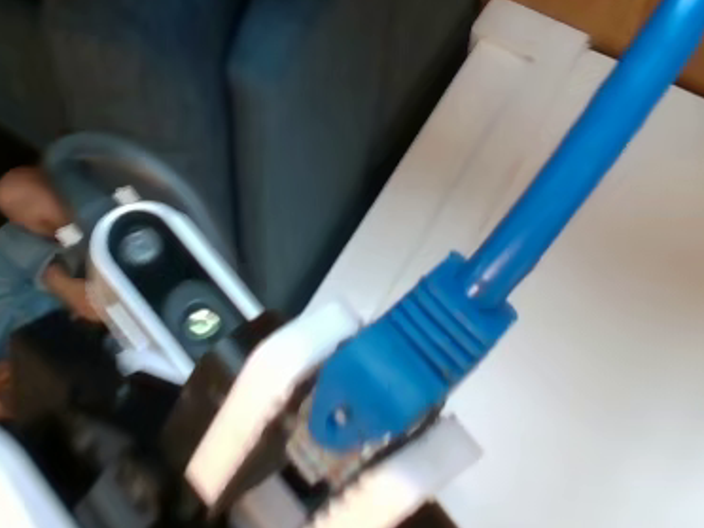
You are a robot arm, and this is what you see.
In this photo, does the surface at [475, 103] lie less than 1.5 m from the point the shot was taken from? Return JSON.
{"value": false}
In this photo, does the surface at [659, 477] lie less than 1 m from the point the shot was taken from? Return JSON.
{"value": false}
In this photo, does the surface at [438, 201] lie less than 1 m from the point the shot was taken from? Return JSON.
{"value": false}
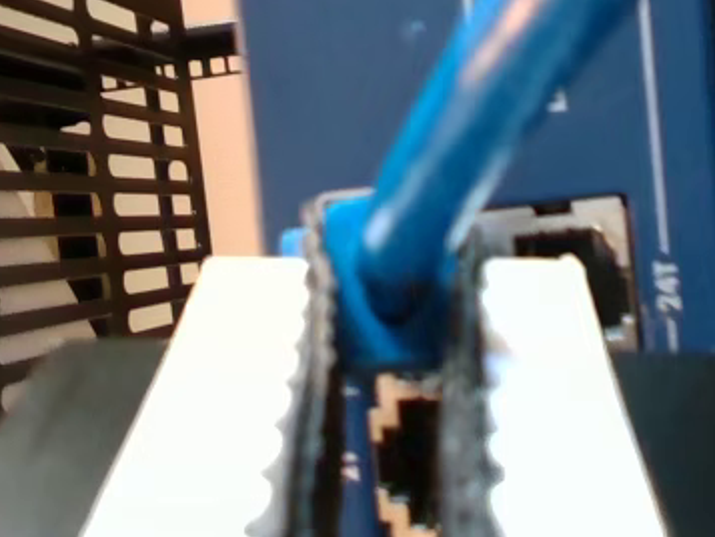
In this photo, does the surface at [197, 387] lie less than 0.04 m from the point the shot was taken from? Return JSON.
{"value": false}
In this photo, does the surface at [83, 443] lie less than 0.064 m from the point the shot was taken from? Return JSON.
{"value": false}
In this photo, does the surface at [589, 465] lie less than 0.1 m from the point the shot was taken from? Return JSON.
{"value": true}
